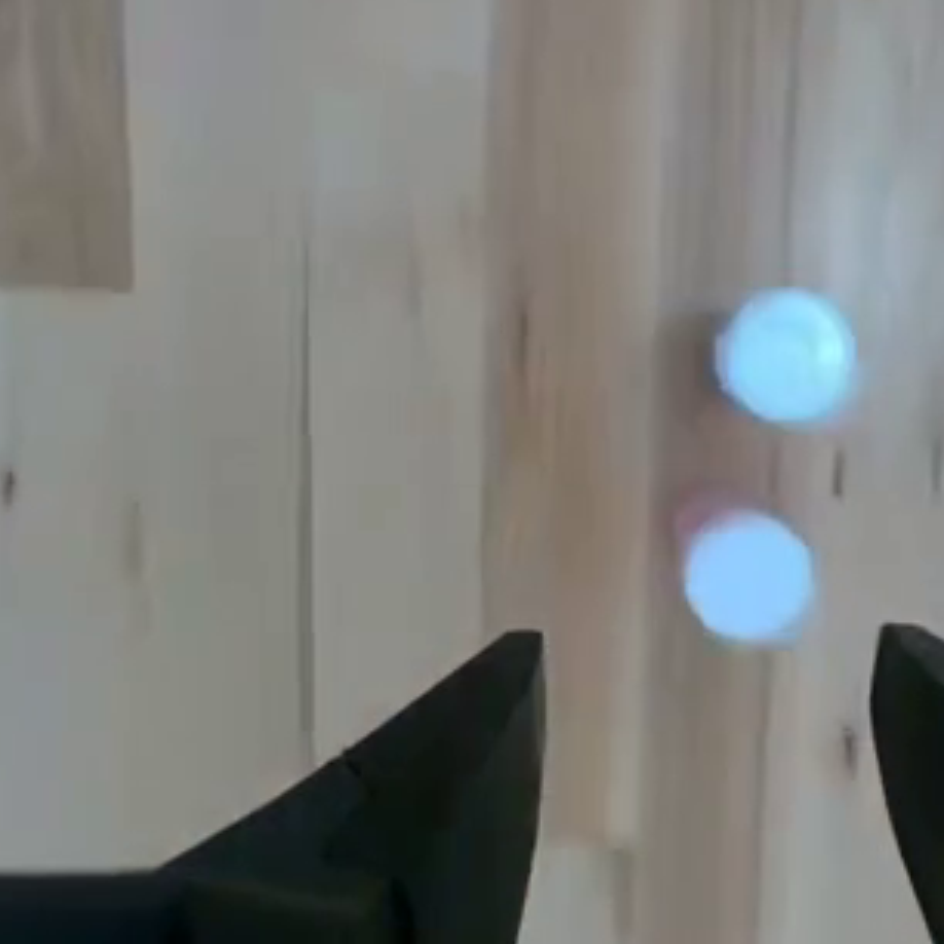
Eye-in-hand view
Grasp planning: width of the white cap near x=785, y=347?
27mm

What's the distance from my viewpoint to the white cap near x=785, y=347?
194mm

